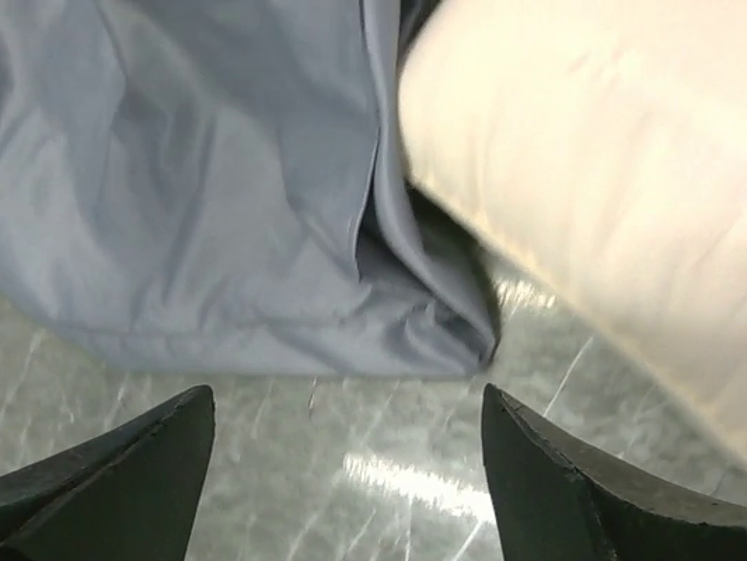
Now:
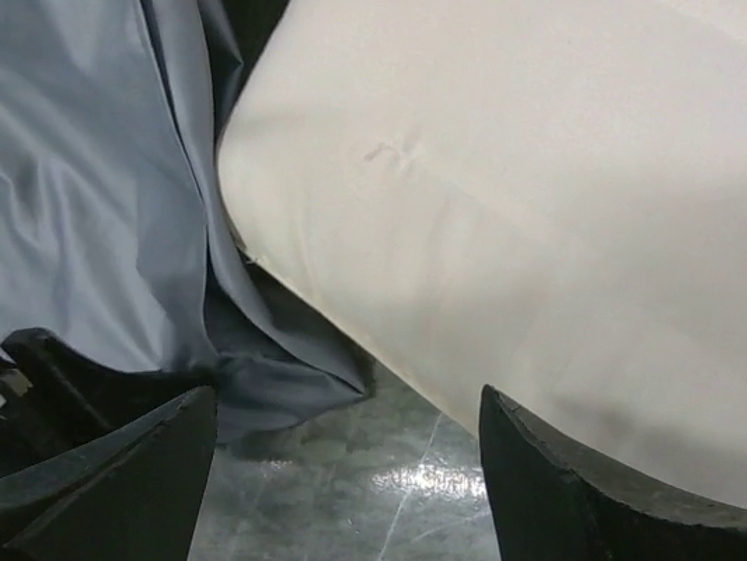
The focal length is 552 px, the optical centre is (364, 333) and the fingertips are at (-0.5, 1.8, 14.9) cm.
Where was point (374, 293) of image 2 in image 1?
[551, 208]
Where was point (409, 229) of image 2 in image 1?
[602, 140]
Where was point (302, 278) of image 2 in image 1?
[470, 195]
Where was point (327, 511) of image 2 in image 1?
[440, 450]
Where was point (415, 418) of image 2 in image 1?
[547, 363]
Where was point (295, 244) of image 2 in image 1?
[470, 159]
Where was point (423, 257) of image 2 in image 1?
[612, 169]
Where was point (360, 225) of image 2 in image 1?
[548, 136]
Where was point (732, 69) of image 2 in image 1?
out of view
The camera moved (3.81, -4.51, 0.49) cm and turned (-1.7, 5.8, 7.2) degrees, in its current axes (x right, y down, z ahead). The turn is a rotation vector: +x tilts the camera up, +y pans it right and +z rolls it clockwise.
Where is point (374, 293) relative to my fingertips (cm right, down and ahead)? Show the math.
In image 1: (551, 208)
Lens distortion: small
With the camera's turn undone = (551, 208) rotated by (1.7, -5.8, -7.2) degrees = (474, 176)
Disparity in y = 176 - 293 = -117 px
Pixels from centre = 176 - 333 = -157 px
Depth = (focal length · move down - pixels from centre · move ahead) / disparity = (552 · (-4.51) - (-157) · 0.49) / (-117) = (-2489.52 - (-76.93)) / (-117) = -2412.59 / (-117) = 20.6 cm
Right of the camera = (x - centre x) · depth / focal length = (374 - 364) · 20.6 / 552 = 0.4 cm
Down from the camera = (y - centre y) · depth / focal length = (293 - 333) · 20.6 / 552 = -1.5 cm
Offset = (right, down, depth) - fingertips = (0.4, -1.5, 20.6) - (-0.5, 1.8, 14.9) = (0.9, -3.3, 5.7) cm
Is that point where the fingertips would close? no
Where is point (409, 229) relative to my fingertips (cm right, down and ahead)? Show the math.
In image 1: (602, 140)
Lens distortion: small
With the camera's turn undone = (602, 140) rotated by (1.7, -5.8, -7.2) degrees = (515, 104)
Disparity in y = 104 - 229 = -125 px
Pixels from centre = 104 - 333 = -229 px
Depth = (focal length · move down - pixels from centre · move ahead) / disparity = (552 · (-4.51) - (-229) · 0.49) / (-125) = (-2489.52 - (-112.21)) / (-125) = -2377.31 / (-125) = 19.0 cm
Right of the camera = (x - centre x) · depth / focal length = (409 - 364) · 19.0 / 552 = 1.5 cm
Down from the camera = (y - centre y) · depth / focal length = (229 - 333) · 19.0 / 552 = -3.6 cm
Offset = (right, down, depth) - fingertips = (1.5, -3.6, 19.0) - (-0.5, 1.8, 14.9) = (2.0, -5.4, 4.1) cm
Is that point where the fingertips would close? no
